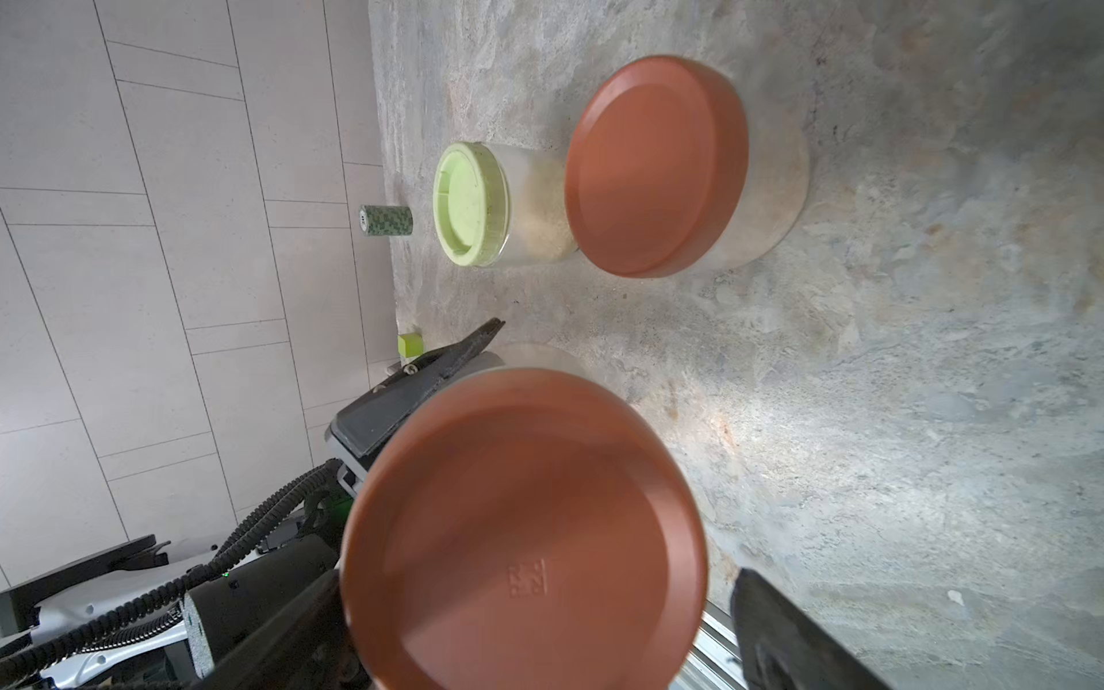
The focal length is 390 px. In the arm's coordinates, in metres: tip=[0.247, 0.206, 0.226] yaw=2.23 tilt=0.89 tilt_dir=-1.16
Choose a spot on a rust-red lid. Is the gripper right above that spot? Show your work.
Rust-red lid: pixel (525, 538)
Going straight down, the gripper lands at: (537, 586)
Error right in the image ≈ 0.001 m
Error up in the image ≈ 0.017 m
Image right, in the arm's axes = (cos(yaw), sin(yaw)) = (cos(2.23), sin(2.23)) = (-0.612, 0.790)
Image up, in the arm's axes = (-sin(yaw), cos(yaw)) = (-0.790, -0.612)
Move = error right × image right + error up × image up = 0.001 × (-0.612, 0.790) + 0.017 × (-0.790, -0.612) = (-0.014, -0.010) m
Target = tip + move = (0.247, 0.206) + (-0.014, -0.010) = (0.233, 0.196) m
Length of the move = √((-0.014)² + (-0.010)²) = 0.017 m
Lined up (within 0.02 m)? 0.017 < 0.02, so yes
